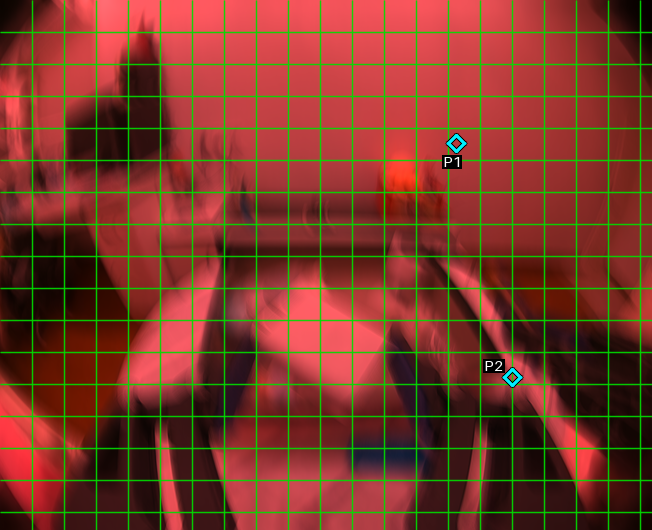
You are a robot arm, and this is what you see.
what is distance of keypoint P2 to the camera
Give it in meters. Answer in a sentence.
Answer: In this image, the depth of keypoint P2 is roughly 0.224m.
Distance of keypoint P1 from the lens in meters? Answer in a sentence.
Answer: The camera is separated from keypoint P1 by 1.191m.
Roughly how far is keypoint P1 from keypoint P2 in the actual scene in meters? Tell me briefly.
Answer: Straight-line distance, keypoint P1 to keypoint P2: 1.379m.
